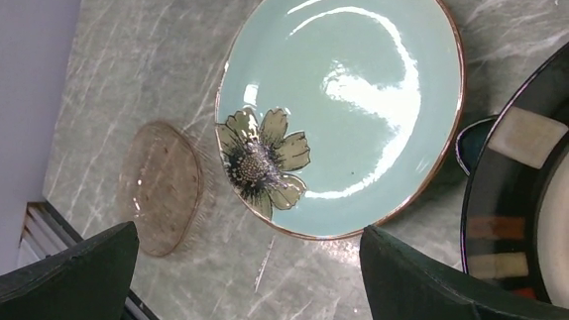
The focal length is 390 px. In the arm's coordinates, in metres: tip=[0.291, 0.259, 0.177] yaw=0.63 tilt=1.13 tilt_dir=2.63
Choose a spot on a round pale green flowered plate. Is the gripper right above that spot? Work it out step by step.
Round pale green flowered plate: at (341, 98)
Where the gripper would land: (410, 228)
Gap right in the picture ≈ -0.038 m
Gap up in the picture ≈ 0.094 m
Picture right, in the arm's axes = (cos(yaw), sin(yaw)) = (cos(0.63), sin(0.63)) = (0.808, 0.589)
Picture up, in the arm's axes = (-sin(yaw), cos(yaw)) = (-0.589, 0.808)
Move = gap right * picture right + gap up * picture up = -0.038 * (0.808, 0.589) + 0.094 * (-0.589, 0.808) = (-0.086, 0.054) m
New position = tip + move = (0.291, 0.259) + (-0.086, 0.054) = (0.205, 0.313) m
Distance to move = sqrt((-0.086)^2 + 0.054^2) = 0.102 m
Lined up (within 0.02 m)? 0.102 >= 0.02, so no
